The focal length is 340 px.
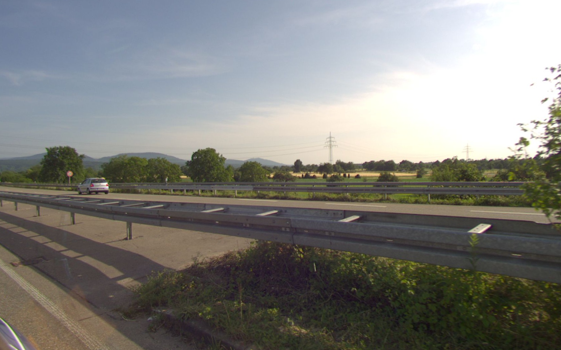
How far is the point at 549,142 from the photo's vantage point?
2449 mm

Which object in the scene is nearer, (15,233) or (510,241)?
(510,241)

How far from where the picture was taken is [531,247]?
2319 mm

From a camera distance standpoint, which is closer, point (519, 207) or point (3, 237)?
point (3, 237)

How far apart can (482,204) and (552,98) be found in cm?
1366

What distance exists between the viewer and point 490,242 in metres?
2.50

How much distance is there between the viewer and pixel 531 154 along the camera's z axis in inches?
91.6

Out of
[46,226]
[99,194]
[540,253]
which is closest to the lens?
[540,253]

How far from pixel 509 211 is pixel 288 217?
7.47 metres

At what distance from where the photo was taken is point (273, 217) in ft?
35.2

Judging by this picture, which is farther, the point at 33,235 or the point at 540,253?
the point at 33,235

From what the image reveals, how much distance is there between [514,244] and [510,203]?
45.7 feet

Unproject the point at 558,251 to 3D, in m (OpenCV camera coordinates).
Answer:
(1.86, 0.50, 2.23)

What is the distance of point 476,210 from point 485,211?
87 centimetres

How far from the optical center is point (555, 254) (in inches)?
90.0

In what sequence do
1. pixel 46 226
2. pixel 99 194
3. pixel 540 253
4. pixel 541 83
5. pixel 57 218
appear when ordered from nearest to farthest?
pixel 541 83
pixel 540 253
pixel 46 226
pixel 57 218
pixel 99 194

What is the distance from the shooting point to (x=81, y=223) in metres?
10.7

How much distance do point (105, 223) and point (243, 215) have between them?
4120 mm

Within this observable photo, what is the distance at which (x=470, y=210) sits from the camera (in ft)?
39.0

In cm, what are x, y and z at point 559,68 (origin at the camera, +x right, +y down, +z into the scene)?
(195, -73, 233)

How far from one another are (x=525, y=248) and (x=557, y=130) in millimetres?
932

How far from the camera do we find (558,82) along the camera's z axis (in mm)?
2366

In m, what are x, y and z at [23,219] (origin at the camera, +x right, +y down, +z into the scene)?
(-9.92, 1.66, 13.18)
